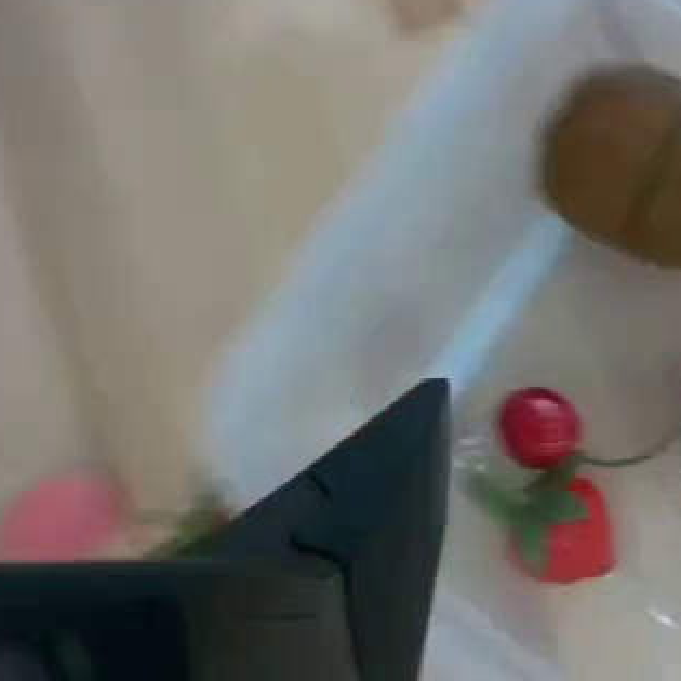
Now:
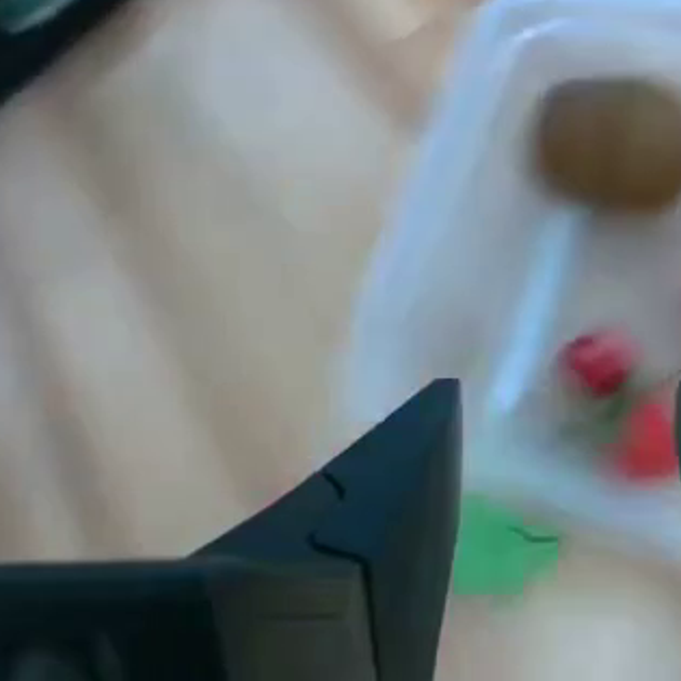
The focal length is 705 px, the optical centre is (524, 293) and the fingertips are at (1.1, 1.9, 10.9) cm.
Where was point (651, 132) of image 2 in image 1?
out of view
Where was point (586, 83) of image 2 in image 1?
[653, 77]
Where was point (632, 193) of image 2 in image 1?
[658, 240]
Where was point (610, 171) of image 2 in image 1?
[642, 205]
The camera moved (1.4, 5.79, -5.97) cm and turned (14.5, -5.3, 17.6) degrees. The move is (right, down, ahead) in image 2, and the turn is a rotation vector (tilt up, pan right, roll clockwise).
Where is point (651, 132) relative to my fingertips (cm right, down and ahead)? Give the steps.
Match in image 1: out of view, so can't triangulate
Depth ~ 26.0 cm
Right of the camera = (x - centre x) * depth / focal length = (651 - 524) * 26.0 / 705 = 4.7 cm
Down from the camera = (y - centre y) * depth / focal length = (132 - 293) * 26.0 / 705 = -5.9 cm
From the fingertips = (right, down, depth) - fingertips = (4.7, -5.9, 26.0) - (1.1, 1.9, 10.9) = (3.6, -7.8, 15.1) cm
Between the fingers? no
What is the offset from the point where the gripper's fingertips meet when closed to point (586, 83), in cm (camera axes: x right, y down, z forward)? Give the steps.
Match in image 1: (653, 77)
Lens distortion: small
Without the rotation = (653, 77) rotated by (-14.5, 5.3, -17.6) degrees = (670, 220)
Disparity in y = 220 - 83 = 137 px
Pixels from centre = 220 - 293 = -73 px
Depth = (focal length * move down - pixels from centre * move ahead) / disparity = (705 * 5.79 - (-73) * (-5.97)) / 137 = (4081.95 - 435.81) / 137 = 3646.14 / 137 = 26.6 cm
Right of the camera = (x - centre x) * depth / focal length = (586 - 524) * 26.6 / 705 = 2.3 cm
Down from the camera = (y - centre y) * depth / focal length = (83 - 293) * 26.6 / 705 = -7.9 cm
From the fingertips = (right, down, depth) - fingertips = (2.3, -7.9, 26.6) - (1.1, 1.9, 10.9) = (1.2, -9.8, 15.7) cm
Between the fingers? no
